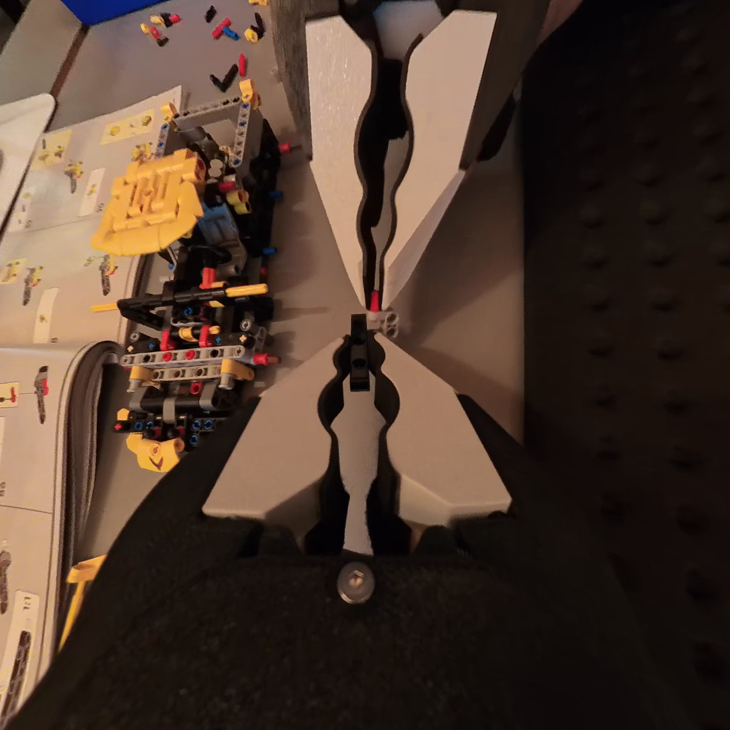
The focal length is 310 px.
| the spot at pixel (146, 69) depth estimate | 330 millimetres |
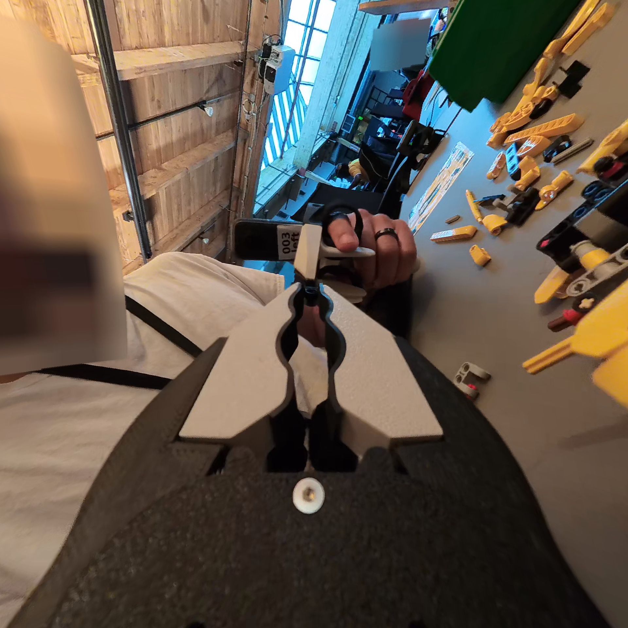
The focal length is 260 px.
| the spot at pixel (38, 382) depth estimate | 262 millimetres |
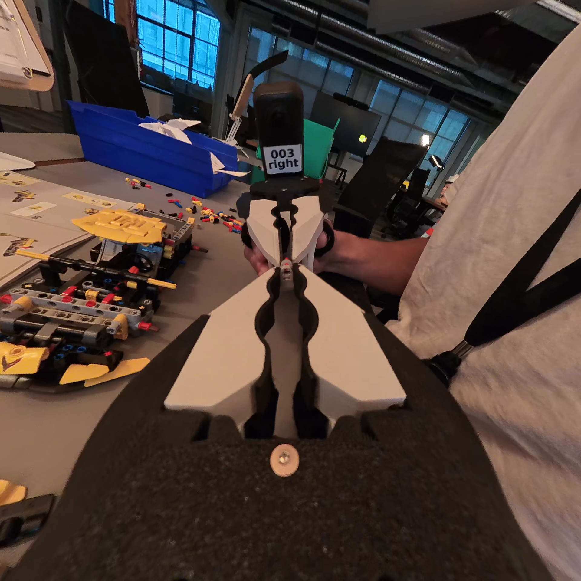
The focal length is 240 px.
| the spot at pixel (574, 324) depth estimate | 153 millimetres |
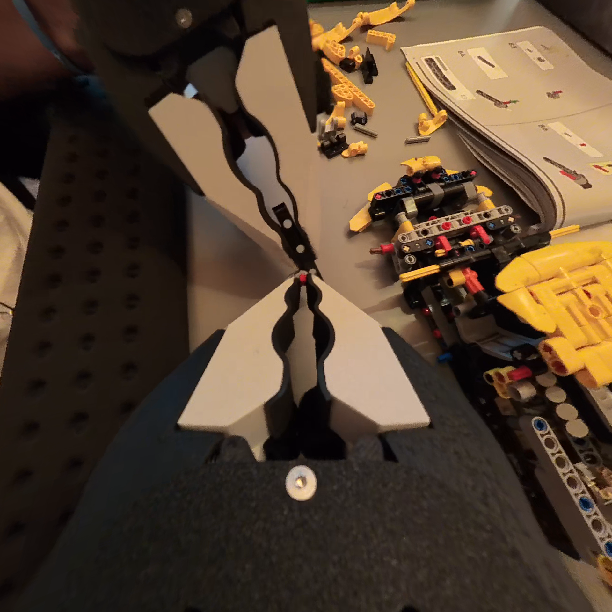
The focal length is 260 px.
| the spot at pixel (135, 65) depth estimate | 108 millimetres |
